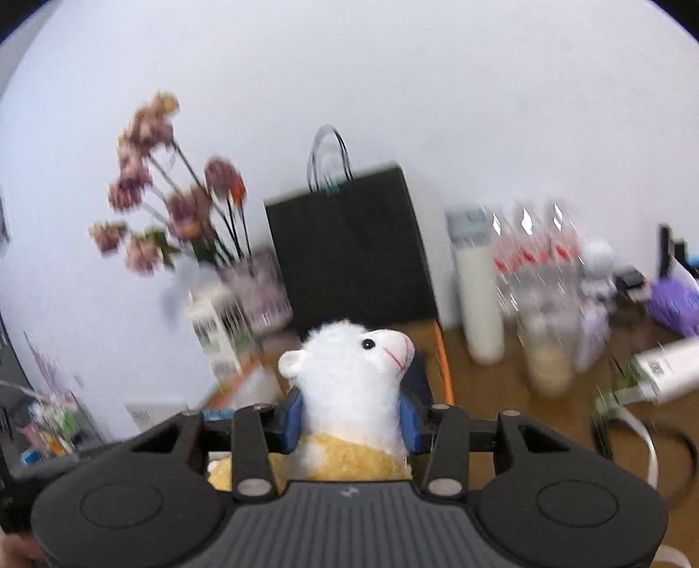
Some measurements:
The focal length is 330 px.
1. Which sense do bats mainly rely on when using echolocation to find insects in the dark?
They mainly rely on hearing, listening for the echoes of their own calls.
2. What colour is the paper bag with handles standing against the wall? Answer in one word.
Black
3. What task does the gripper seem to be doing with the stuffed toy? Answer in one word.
Grasping
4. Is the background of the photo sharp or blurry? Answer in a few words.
Blurry and out of focus
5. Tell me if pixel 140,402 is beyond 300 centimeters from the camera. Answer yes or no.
no
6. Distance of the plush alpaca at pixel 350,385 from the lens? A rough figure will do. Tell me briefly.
Looks like 12 centimeters.
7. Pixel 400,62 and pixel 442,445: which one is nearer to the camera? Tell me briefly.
Pixel 442,445 is nearer the lens.
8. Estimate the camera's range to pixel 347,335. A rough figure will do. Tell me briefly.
Around 14 centimeters.
